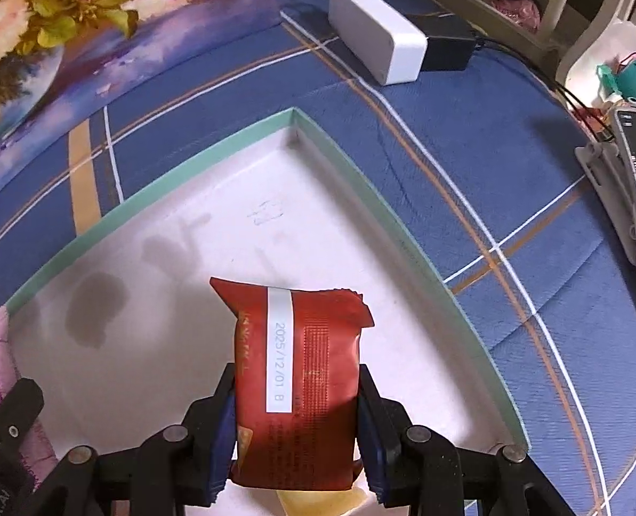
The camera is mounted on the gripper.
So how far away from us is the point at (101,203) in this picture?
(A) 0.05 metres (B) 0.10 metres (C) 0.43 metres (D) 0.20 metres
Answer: D
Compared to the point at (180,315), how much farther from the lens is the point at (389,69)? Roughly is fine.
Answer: 0.04 metres
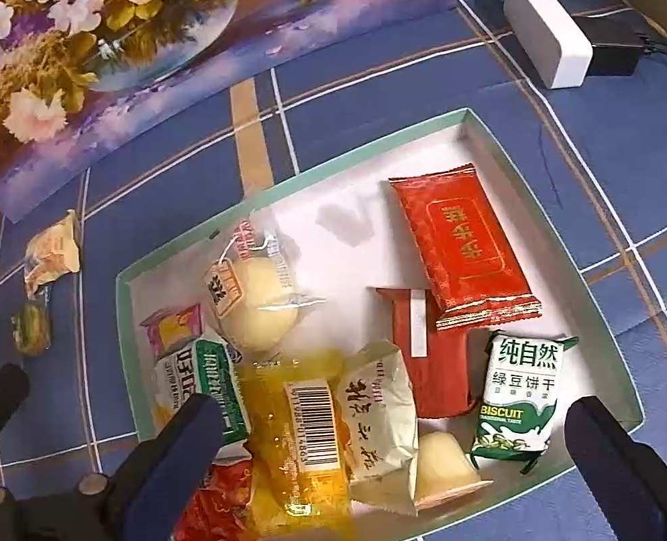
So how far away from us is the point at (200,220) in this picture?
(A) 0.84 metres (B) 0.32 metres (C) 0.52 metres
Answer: B
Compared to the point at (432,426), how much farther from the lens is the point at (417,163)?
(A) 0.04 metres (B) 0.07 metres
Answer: B
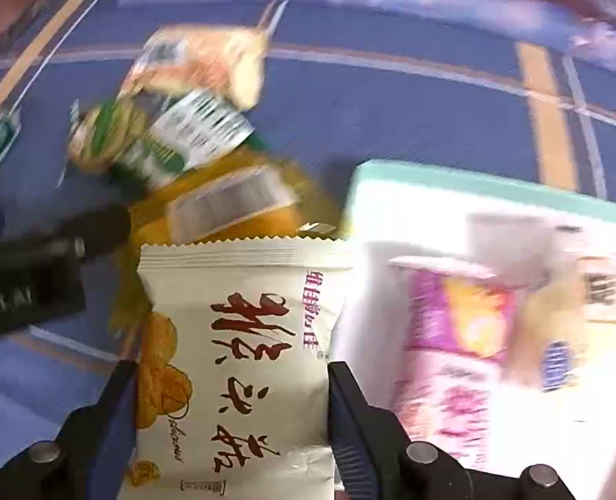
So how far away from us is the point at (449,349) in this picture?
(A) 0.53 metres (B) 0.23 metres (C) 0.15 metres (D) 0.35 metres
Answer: C
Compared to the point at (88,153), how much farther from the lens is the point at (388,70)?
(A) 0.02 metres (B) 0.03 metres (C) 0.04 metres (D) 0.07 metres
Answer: C
